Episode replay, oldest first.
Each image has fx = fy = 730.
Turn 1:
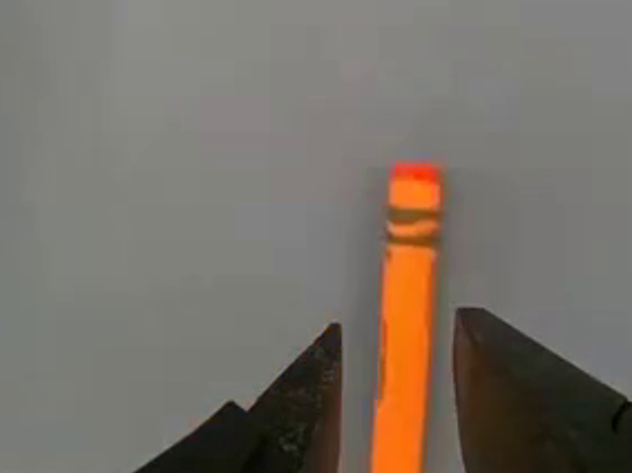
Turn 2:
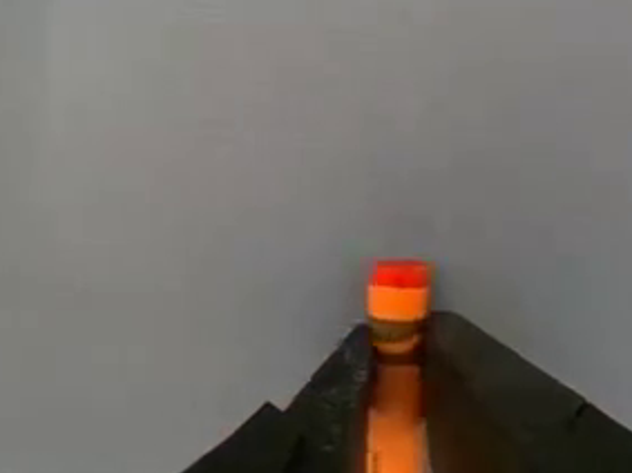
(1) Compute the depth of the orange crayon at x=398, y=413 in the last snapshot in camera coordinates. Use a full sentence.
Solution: From the lens, the orange crayon at x=398, y=413 in the last snapshot is about 102 mm away.
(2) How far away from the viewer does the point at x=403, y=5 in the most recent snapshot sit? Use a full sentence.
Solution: In camera coordinates, the point at x=403, y=5 in the most recent snapshot has a depth of 105 mm.
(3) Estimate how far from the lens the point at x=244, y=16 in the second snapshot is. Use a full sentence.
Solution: The point at x=244, y=16 in the second snapshot has a depth from the camera of 106 mm.
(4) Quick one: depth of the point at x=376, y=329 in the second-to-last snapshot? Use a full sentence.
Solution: The estimated depth of the point at x=376, y=329 in the second-to-last snapshot from the camera is 133 mm.
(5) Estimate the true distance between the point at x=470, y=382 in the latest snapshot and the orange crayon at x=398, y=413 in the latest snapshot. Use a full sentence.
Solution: distance from the point at x=470, y=382 in the latest snapshot to the orange crayon at x=398, y=413 in the latest snapshot is roughly 24 mm
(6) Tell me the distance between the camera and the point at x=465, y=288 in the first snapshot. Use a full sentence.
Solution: The point at x=465, y=288 in the first snapshot sits 131 mm from the camera.
